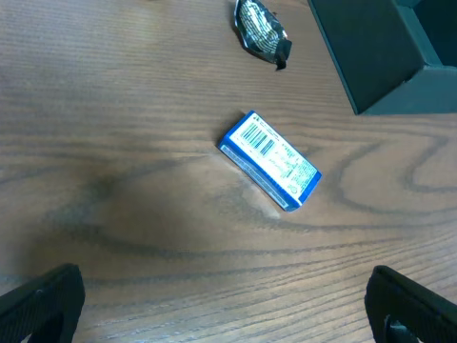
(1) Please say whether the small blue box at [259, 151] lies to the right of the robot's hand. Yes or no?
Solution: Yes.
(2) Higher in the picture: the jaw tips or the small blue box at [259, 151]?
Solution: The small blue box at [259, 151].
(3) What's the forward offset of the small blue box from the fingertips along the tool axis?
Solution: 143 mm.
